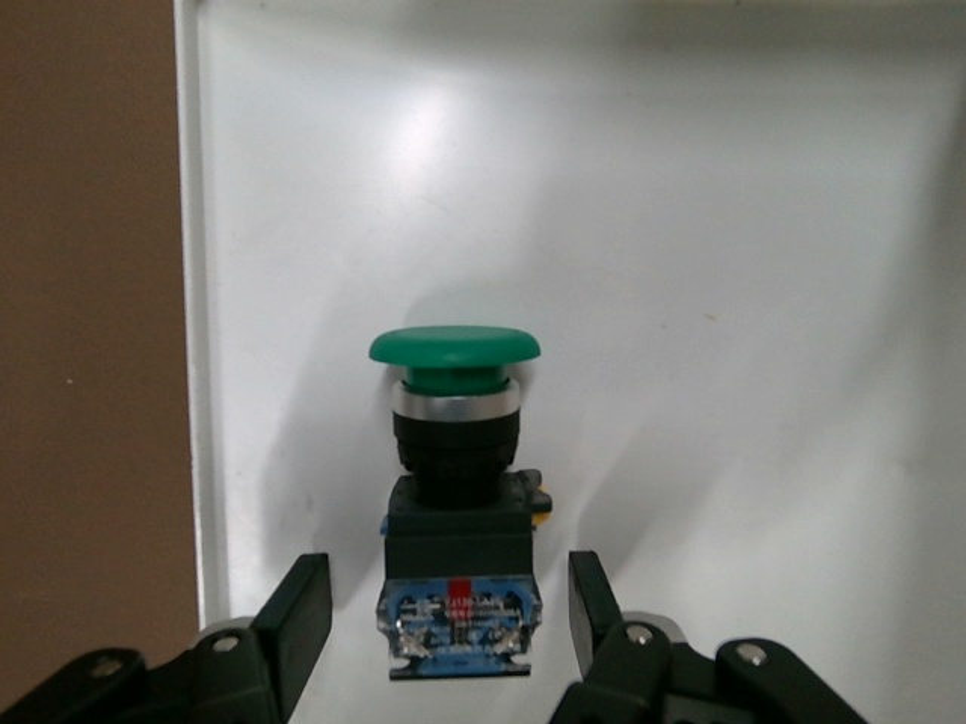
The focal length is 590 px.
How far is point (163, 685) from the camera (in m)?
0.106
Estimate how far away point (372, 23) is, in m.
0.143
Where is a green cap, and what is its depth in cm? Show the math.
Pixel: (461, 361)
Endpoints: (378, 361), (522, 361)
Span in the image = 522 - 378 = 144 px
Physical span ~ 3.1 cm
Distance = focal length * physical span / span in the image = 590 * 3.1 / 144 = 12.7 cm
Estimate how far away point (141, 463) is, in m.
0.235
